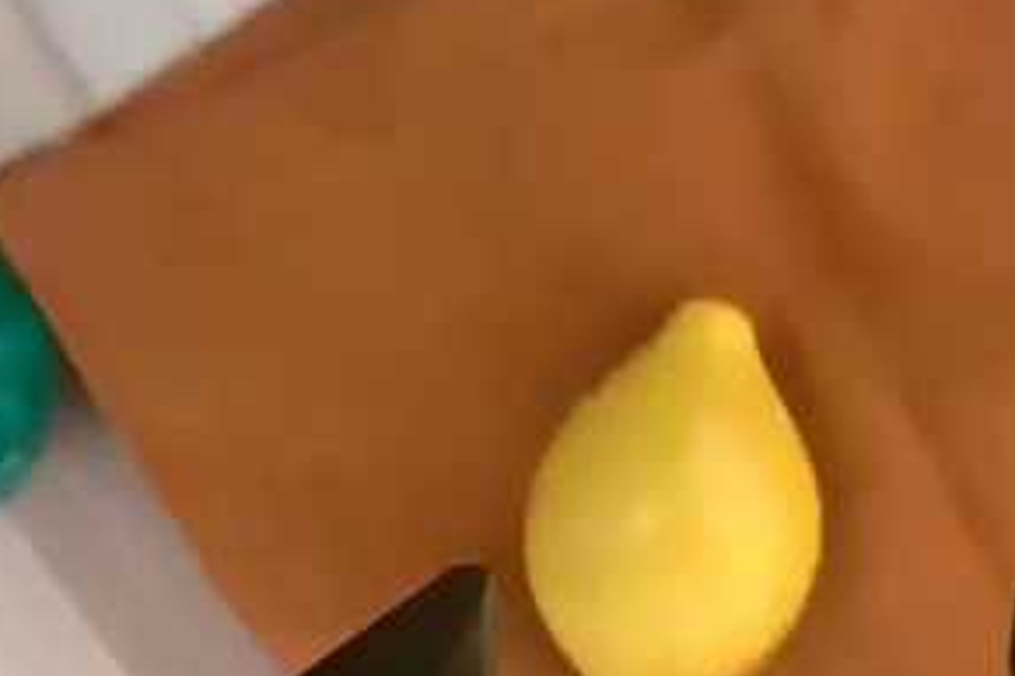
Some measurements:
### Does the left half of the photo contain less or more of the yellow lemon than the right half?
less

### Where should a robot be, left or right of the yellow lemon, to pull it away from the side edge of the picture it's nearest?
left

